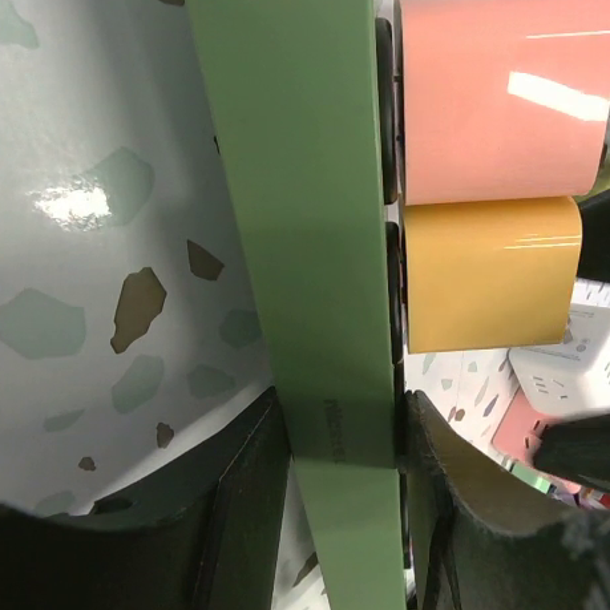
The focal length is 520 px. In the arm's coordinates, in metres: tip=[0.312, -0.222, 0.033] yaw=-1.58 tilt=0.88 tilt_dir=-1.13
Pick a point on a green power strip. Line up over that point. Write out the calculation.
Green power strip: pixel (287, 55)
Where the gripper would land: (345, 396)
Error right in the picture ≈ -0.024 m
Error up in the picture ≈ 0.089 m
Picture right, in the arm's axes = (cos(yaw), sin(yaw)) = (cos(-1.58), sin(-1.58)) = (-0.009, -1.000)
Picture up, in the arm's axes = (-sin(yaw), cos(yaw)) = (1.000, -0.009)
Move = error right × picture right + error up × picture up = -0.024 × (-0.009, -1.000) + 0.089 × (1.000, -0.009) = (0.089, 0.023) m
Goal = tip + move = (0.312, -0.222) + (0.089, 0.023) = (0.401, -0.199) m
Length of the move = √(0.089² + 0.023²) = 0.092 m
Lined up before moving (within 0.02 m)? 0.092 ≥ 0.02, so no
